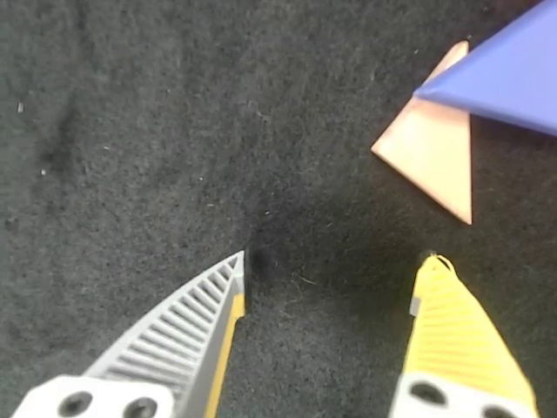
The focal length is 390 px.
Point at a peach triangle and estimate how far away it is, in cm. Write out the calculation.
Pixel: (431, 152)
Edges: (420, 186), (468, 124)
Span in the image = √((468 − 420)² + (186 − 124)²) = 78 px
Physical span ≈ 2.1 cm
Distance = focal length × physical span ÷ span in the image = 390 × 2.1 ÷ 78 = 10.5 cm
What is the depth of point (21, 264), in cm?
13.2
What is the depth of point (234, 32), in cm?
10.9
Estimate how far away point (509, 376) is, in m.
0.076
